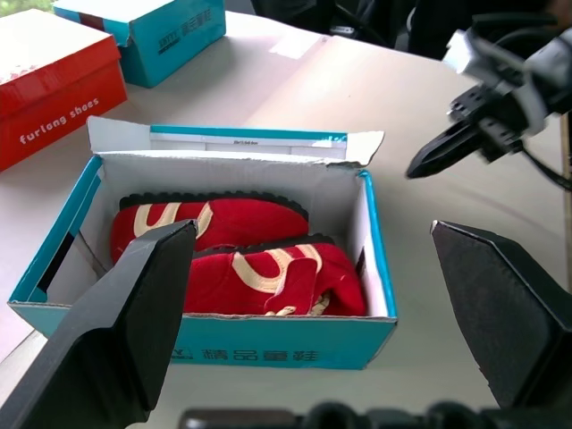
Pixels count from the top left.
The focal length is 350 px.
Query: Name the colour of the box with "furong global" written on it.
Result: The box is red.
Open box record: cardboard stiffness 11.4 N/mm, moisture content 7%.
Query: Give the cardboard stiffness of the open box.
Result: 11.4 N/mm
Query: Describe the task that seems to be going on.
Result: A robot seems to be packing shoes into a box or taking them out.
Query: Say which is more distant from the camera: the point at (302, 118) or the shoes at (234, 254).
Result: The point at (302, 118).
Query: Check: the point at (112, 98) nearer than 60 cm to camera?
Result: Yes.
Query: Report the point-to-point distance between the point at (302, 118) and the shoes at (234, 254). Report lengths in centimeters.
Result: 28.6 cm.
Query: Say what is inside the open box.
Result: a pair of shoes
